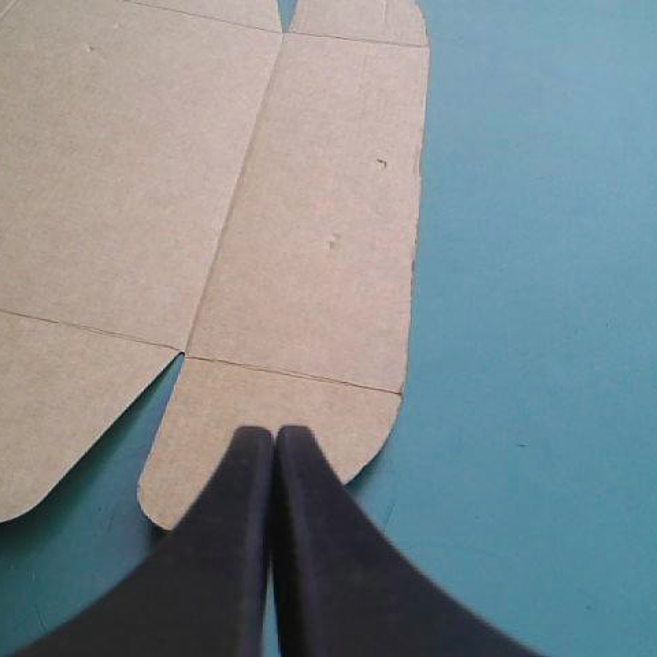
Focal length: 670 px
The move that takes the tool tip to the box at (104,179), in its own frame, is 88 mm left, 4 mm up and 257 mm forward.
